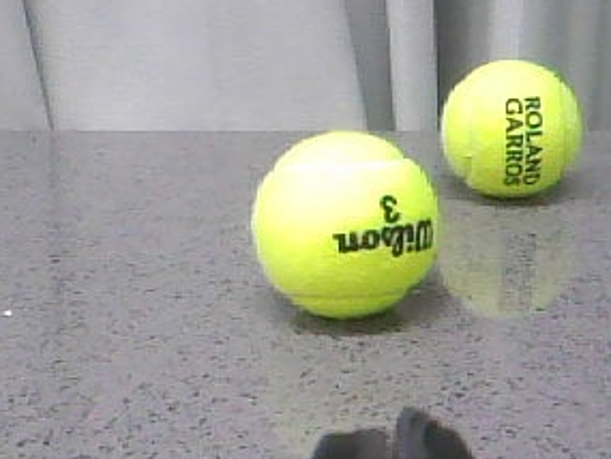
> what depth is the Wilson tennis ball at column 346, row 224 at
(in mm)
That's 355 mm.
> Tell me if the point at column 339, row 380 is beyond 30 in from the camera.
nope
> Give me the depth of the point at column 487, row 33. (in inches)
Looks like 25.1 in.
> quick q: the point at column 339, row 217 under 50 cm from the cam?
yep
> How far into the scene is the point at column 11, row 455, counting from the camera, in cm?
About 31.4 cm.
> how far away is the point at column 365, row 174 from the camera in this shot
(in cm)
Close to 36.2 cm.
